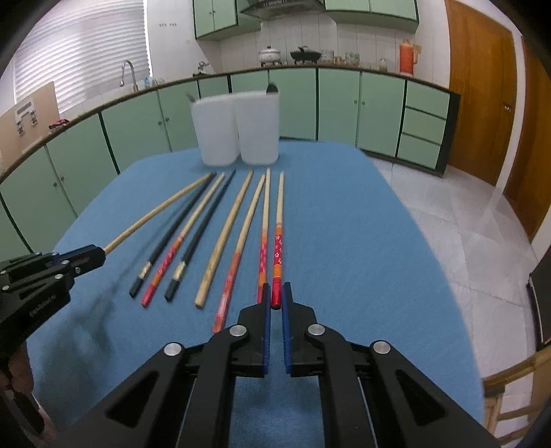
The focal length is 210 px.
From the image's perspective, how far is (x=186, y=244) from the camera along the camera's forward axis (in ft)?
0.692

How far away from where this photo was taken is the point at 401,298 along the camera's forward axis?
14.7 cm

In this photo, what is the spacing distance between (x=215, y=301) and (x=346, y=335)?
0.104 metres

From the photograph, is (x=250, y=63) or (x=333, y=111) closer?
(x=333, y=111)

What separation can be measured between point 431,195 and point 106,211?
65.96 inches

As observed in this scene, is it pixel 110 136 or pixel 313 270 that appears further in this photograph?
pixel 110 136

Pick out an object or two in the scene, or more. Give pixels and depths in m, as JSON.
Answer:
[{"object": "red-handled chopstick", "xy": [278, 241], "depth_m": 0.200}]

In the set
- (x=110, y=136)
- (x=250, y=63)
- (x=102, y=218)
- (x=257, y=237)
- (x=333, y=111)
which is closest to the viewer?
(x=257, y=237)

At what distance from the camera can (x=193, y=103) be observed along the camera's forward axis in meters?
0.274

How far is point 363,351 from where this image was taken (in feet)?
0.213

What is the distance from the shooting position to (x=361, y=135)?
1544 mm

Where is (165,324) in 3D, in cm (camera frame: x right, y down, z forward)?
(-8.9, 7.2, 14.3)

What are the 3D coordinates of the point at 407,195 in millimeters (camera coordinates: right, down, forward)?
(854, -251, 1165)

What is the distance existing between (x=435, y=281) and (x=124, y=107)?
1704 mm

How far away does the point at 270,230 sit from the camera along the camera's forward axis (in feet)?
0.720

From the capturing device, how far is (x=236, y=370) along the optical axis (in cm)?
6.1

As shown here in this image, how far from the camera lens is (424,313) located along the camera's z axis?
0.133m

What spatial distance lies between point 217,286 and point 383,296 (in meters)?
0.139
